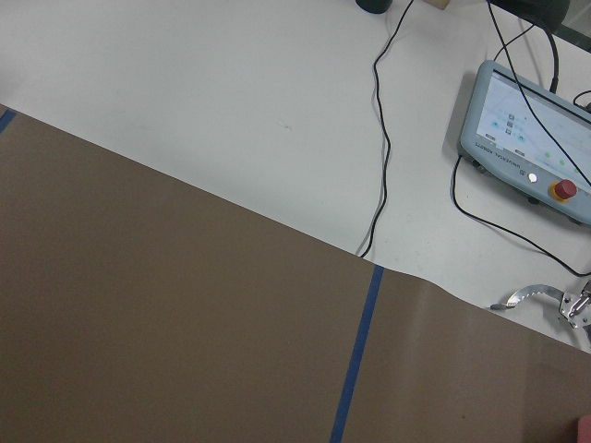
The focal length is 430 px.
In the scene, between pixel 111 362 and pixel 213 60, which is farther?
pixel 213 60

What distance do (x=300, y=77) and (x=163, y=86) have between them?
0.210m

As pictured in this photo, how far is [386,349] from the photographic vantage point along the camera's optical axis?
0.424 meters

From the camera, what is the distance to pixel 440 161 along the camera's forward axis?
0.683m

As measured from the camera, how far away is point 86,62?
0.595 m

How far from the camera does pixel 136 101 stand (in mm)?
591

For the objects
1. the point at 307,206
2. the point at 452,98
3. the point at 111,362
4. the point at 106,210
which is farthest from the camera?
the point at 452,98

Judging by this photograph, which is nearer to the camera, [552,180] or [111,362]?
[111,362]

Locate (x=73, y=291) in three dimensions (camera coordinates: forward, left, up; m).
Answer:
(0.372, 0.193, -0.058)

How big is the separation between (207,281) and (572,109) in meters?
0.729

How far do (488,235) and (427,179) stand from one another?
12.5 centimetres

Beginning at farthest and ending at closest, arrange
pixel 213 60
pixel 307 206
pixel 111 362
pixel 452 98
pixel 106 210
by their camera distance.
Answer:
pixel 452 98, pixel 213 60, pixel 307 206, pixel 106 210, pixel 111 362

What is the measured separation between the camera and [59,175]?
40.8 centimetres

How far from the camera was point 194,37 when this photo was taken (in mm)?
658

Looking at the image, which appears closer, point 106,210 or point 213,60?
point 106,210

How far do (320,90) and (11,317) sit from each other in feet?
1.687

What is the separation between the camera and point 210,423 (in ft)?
1.178

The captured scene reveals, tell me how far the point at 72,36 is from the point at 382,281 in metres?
0.543

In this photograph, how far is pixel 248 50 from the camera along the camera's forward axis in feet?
2.213

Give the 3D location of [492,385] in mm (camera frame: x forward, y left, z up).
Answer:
(439, -201, -165)

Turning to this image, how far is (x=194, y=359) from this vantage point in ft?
1.233

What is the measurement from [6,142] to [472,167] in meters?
0.630

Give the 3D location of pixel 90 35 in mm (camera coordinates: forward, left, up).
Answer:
(613, 295, 270)
